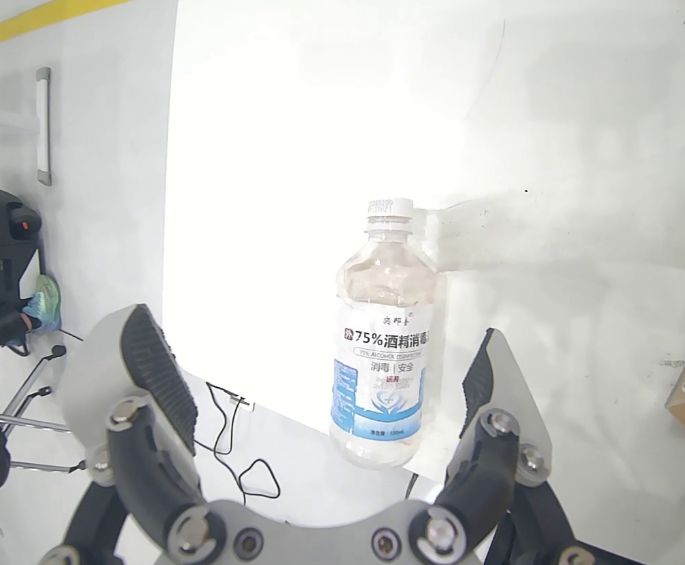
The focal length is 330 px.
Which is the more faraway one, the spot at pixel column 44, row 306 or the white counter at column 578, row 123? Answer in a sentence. I'd go with the spot at pixel column 44, row 306.
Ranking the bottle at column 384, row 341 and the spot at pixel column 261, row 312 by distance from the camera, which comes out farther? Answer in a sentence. The spot at pixel column 261, row 312 is more distant.
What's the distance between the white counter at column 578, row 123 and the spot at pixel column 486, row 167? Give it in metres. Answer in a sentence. I'd say 0.055 meters.
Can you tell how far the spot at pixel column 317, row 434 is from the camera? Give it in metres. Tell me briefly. Approximately 1.016 meters.
